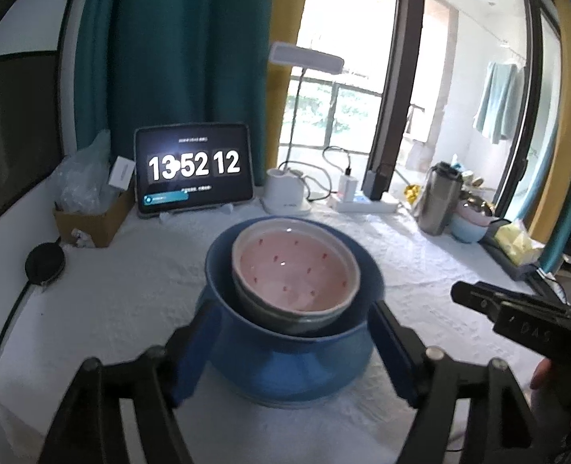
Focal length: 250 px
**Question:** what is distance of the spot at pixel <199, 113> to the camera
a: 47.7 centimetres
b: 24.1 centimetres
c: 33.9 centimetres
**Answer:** a

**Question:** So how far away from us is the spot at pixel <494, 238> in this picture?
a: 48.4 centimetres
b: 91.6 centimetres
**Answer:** a

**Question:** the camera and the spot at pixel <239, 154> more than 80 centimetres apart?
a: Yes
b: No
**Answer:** b

